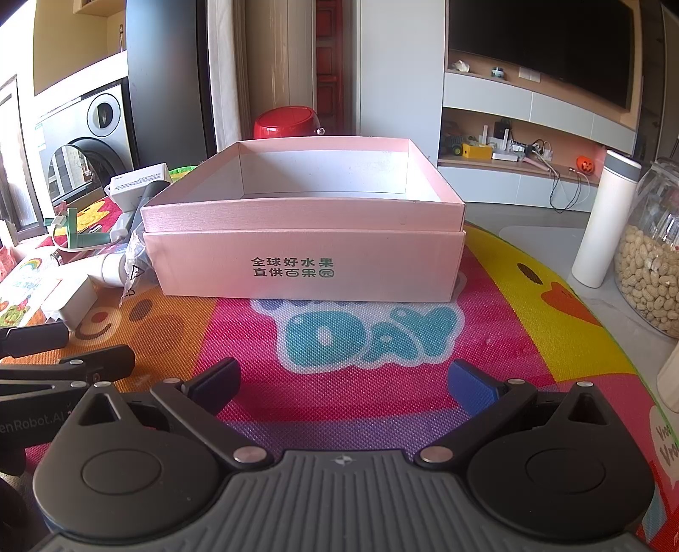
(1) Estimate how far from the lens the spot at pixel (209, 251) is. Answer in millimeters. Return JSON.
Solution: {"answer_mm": 178}
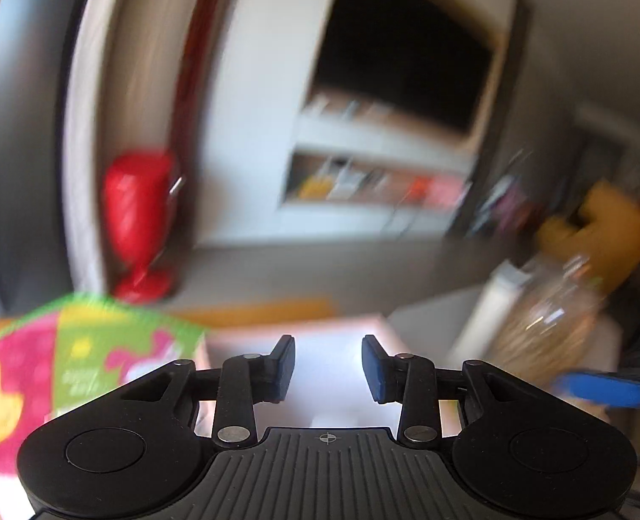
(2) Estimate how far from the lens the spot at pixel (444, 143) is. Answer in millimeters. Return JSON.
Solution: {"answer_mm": 2165}
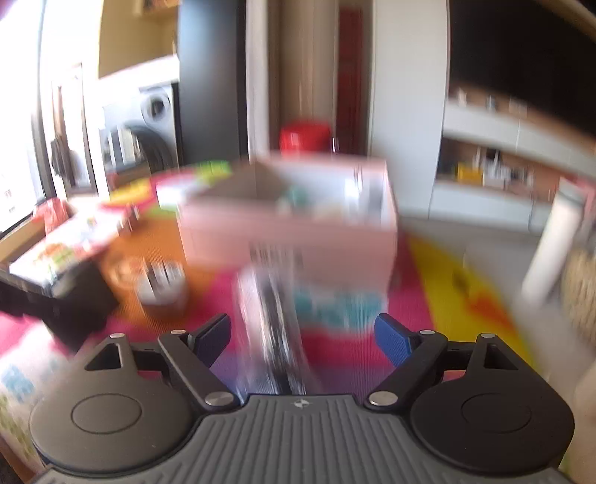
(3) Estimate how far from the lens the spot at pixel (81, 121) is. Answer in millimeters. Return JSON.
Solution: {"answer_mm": 1215}
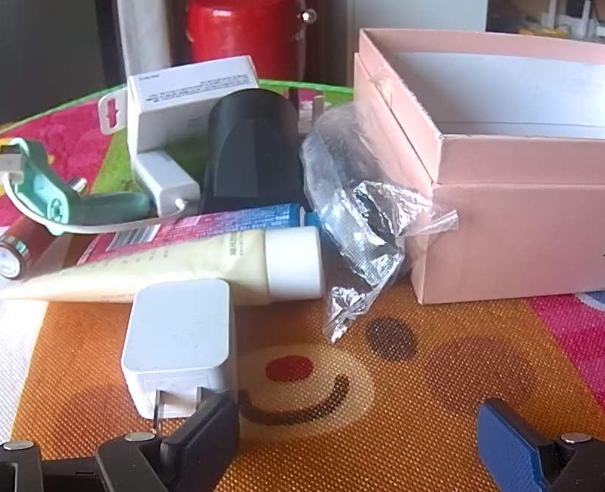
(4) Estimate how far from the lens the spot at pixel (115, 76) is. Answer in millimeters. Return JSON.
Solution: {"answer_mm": 1097}
